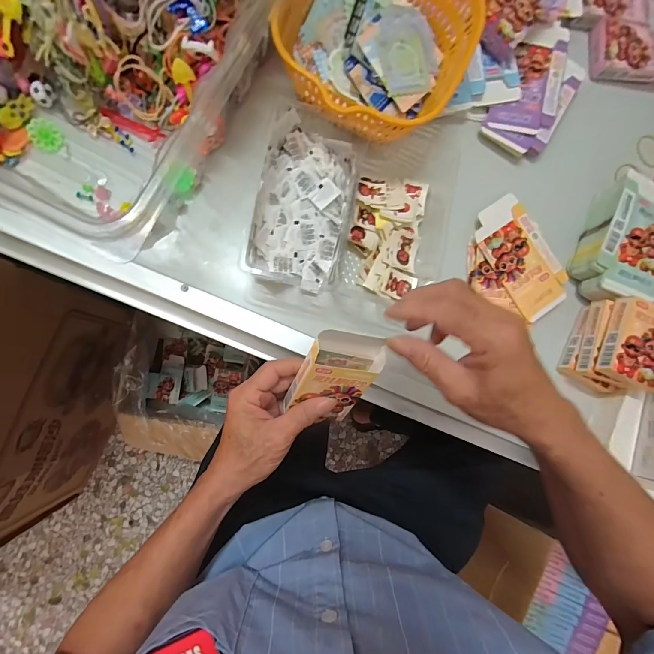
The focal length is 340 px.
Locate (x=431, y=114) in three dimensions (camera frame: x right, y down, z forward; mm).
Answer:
(105, -216, 383)

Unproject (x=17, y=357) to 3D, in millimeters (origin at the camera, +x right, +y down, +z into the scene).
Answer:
(-452, 46, 470)

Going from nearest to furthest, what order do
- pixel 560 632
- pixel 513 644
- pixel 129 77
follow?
pixel 513 644 → pixel 129 77 → pixel 560 632

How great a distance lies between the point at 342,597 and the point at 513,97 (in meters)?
0.596

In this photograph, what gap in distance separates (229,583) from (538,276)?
1.572 ft

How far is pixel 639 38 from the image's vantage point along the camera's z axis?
52.7 centimetres

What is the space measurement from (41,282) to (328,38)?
0.476 metres

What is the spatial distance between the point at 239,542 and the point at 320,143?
0.458 metres

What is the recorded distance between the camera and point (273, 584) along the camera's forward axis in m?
0.274

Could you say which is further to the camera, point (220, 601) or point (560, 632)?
point (560, 632)

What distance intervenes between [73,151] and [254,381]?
0.338 meters

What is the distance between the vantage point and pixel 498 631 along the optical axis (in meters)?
0.218

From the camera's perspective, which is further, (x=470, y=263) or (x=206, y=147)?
(x=470, y=263)

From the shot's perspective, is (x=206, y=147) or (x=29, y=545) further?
(x=29, y=545)

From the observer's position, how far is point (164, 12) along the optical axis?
348mm

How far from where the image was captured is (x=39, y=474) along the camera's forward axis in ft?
2.089

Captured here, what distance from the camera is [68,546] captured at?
0.891m

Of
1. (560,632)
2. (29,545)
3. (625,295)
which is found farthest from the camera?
(29,545)

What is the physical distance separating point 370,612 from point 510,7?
65.1 centimetres

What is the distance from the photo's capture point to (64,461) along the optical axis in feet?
2.356

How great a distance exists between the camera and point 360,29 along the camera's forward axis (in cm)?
40.5

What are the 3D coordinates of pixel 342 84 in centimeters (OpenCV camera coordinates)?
(1.4, -26.6, 40.8)

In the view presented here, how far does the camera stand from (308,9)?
0.416 m
